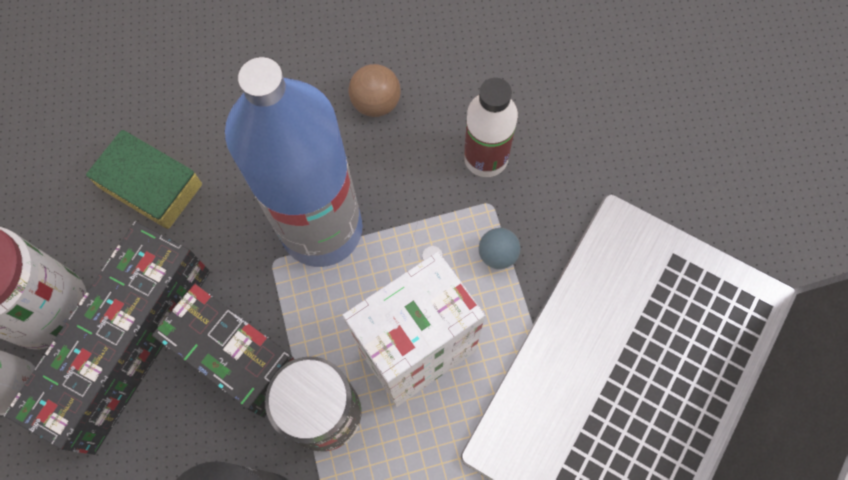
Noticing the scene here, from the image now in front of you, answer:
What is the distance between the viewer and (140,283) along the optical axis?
0.746 m

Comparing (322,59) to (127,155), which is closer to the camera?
(127,155)

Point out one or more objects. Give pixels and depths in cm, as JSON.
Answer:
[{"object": "bottle", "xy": [490, 128], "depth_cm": 75.8}, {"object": "ball", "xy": [374, 90], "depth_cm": 83.5}]

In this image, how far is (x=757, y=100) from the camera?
34.84 inches

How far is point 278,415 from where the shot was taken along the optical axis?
66.9 centimetres

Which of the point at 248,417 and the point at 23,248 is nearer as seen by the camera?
the point at 23,248

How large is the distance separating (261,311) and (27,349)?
0.240 metres

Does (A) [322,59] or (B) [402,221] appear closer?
(B) [402,221]

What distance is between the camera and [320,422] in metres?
0.667

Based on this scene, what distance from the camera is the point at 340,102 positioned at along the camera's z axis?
2.922ft

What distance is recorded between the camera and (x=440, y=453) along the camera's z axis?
76.4 centimetres

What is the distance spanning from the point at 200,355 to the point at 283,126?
0.856 ft

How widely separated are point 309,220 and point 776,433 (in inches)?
17.44

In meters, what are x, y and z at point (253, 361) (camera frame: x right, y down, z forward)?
(-0.156, 0.111, 0.721)

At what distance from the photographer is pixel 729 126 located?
2.870 feet

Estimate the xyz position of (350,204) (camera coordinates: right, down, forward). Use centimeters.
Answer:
(-6.9, -3.3, 73.9)

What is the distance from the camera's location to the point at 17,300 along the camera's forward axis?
27.16 inches

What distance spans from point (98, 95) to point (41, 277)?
0.269 m
